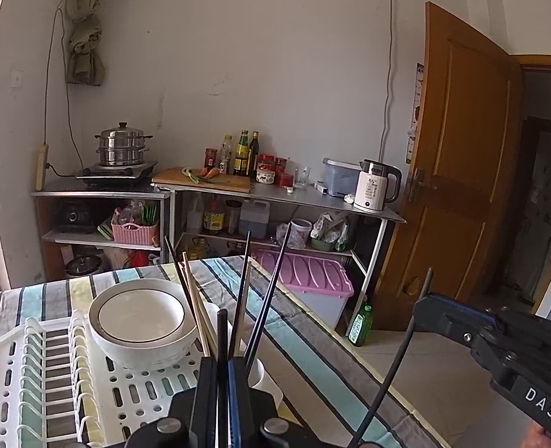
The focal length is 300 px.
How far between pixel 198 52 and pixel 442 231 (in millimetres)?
1692

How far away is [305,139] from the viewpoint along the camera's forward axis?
5.639 feet

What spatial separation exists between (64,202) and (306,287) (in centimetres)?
134.6

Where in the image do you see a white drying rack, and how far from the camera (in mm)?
(41,387), 260 mm

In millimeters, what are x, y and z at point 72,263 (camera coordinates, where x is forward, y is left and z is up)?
(1430, 1134, -181)

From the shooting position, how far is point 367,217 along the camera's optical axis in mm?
1768

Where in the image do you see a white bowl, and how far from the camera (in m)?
(142, 323), 0.372 m

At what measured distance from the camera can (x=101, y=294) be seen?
0.37 m

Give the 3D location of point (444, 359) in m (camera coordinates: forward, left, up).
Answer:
(1.588, -1.119, -0.778)

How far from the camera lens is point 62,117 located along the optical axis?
130.5 centimetres

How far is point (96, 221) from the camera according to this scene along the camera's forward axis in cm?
138.8

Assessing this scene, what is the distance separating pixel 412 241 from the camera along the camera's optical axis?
157.2cm

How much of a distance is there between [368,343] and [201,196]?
1.27 meters

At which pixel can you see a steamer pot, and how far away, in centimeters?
(122, 150), 133.9 centimeters

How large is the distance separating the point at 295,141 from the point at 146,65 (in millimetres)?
983

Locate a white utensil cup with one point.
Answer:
(263, 380)

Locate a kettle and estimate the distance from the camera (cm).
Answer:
(377, 187), 137.2 cm

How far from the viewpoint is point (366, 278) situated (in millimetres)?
1522

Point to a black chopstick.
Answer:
(221, 436)

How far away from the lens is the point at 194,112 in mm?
1629

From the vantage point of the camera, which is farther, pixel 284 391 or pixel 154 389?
pixel 284 391

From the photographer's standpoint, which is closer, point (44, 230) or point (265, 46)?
point (44, 230)

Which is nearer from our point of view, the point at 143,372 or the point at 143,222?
the point at 143,372
